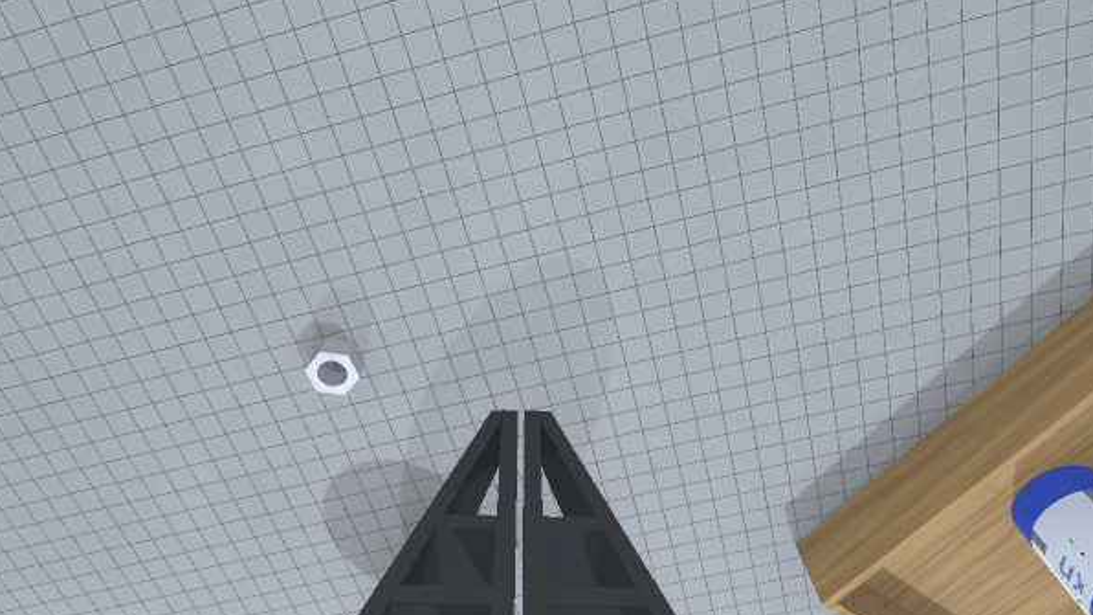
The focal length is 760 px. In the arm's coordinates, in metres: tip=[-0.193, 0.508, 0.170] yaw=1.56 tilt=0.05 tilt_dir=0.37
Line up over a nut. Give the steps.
Nut: at (329, 377)
Where the gripper would land: (516, 132)
Offset right in the picture: about -0.077 m
Offset up in the picture: about -0.103 m
Picture right, in the arm's axes = (cos(yaw), sin(yaw)) = (cos(1.56), sin(1.56)) = (0.011, 1.000)
Picture up, in the arm's axes = (-sin(yaw), cos(yaw)) = (-1.000, 0.011)
Move = offset right * picture right + offset up * picture up = -0.077 * (0.011, 1.000) + (-0.103) * (-1.000, 0.011) = (0.102, -0.078) m
New position = tip + move = (-0.193, 0.508) + (0.102, -0.078) = (-0.091, 0.430) m
Length of the move = sqrt(0.102^2 + (-0.078)^2) = 0.128 m
Lined up before the move (within 0.02 m)? 0.128 >= 0.02, so no
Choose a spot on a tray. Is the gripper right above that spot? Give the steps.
Tray: at (978, 555)
Where the gripper would land: (516, 132)
Offset right in the picture: about 0.218 m
Offset up in the picture: about -0.203 m
Picture right, in the arm's axes = (cos(yaw), sin(yaw)) = (cos(1.56), sin(1.56)) = (0.011, 1.000)
Picture up, in the arm's axes = (-sin(yaw), cos(yaw)) = (-1.000, 0.011)
Move = offset right * picture right + offset up * picture up = 0.218 * (0.011, 1.000) + (-0.203) * (-1.000, 0.011) = (0.205, 0.216) m
New position = tip + move = (-0.193, 0.508) + (0.205, 0.216) = (0.012, 0.724) m
Length of the move = sqrt(0.205^2 + 0.216^2) = 0.298 m
Lined up (within 0.02 m)? 0.298 >= 0.02, so no
